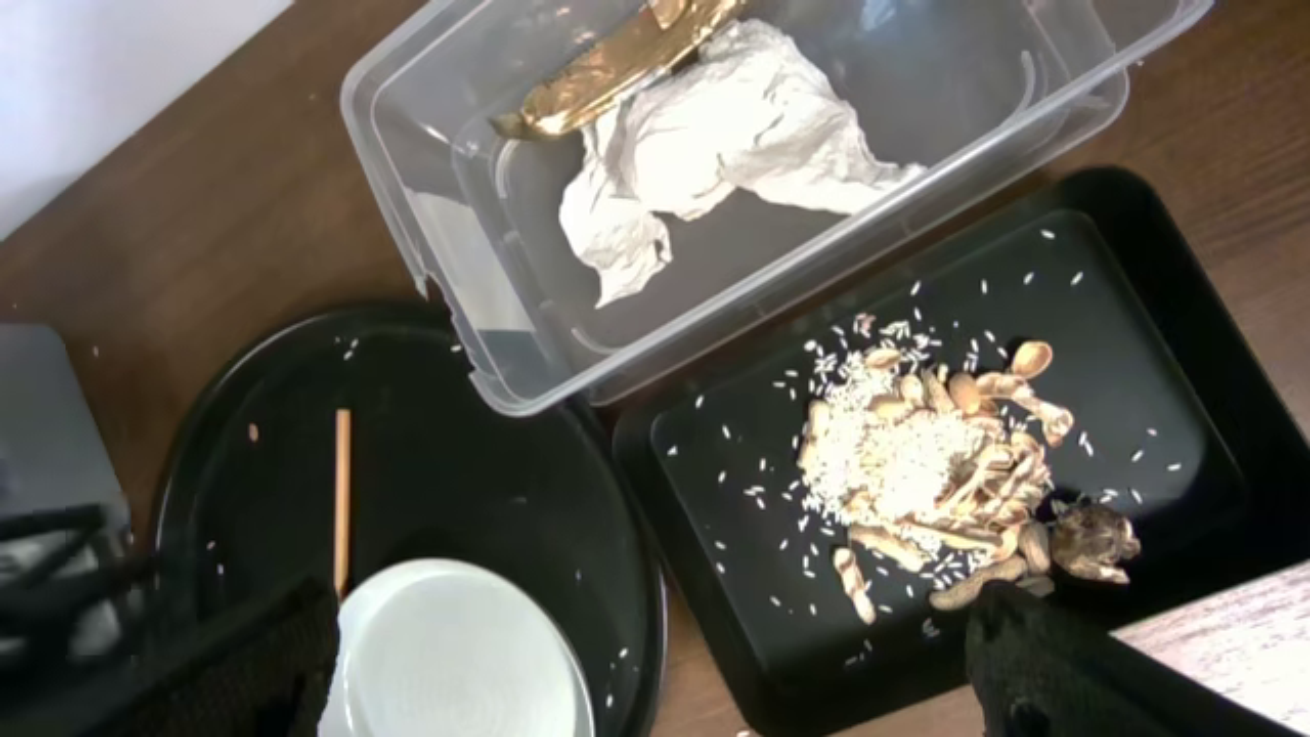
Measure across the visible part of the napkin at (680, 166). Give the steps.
Real span: about 16.1 cm
Edge pixels: (560, 220), (837, 98)
Span in the image = sqrt((837 - 560)^2 + (220 - 98)^2) = 303 px
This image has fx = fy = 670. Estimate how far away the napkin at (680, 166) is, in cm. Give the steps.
Depth = focal length * real span / span in the image = 670 * 16.1 / 303 = 35.6 cm
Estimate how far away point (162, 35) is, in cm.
42.7
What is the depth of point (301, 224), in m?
0.45
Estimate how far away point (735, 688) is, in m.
0.34
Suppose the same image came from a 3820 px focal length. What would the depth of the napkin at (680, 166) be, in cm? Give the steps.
Depth = focal length * real span / span in the image = 3820 * 16.1 / 303 = 203.0 cm
